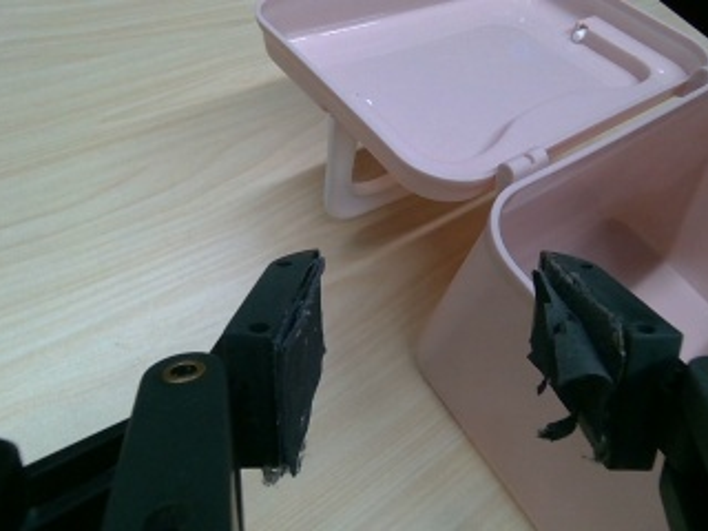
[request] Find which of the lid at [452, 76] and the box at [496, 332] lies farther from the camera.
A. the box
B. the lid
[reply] B
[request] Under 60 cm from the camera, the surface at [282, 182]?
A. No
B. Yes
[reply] B
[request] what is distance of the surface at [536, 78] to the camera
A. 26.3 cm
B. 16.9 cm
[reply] A
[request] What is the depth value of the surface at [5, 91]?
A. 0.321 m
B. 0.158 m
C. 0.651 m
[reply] A
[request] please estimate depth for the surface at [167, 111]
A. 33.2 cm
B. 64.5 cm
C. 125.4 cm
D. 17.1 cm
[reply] A
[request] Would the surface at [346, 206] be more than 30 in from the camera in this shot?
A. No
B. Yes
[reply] A
